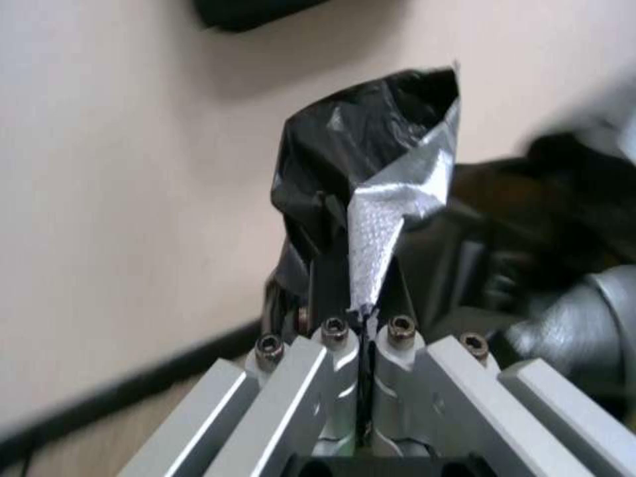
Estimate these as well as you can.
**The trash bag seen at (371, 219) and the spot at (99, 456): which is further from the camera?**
spot at (99, 456)

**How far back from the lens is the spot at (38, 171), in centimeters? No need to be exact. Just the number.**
36

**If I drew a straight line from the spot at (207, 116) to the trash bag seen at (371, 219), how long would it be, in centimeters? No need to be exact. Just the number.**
33

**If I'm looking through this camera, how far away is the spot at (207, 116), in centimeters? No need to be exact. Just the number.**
40

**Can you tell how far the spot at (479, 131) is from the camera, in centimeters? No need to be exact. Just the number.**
57

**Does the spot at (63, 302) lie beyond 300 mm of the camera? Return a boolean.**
true

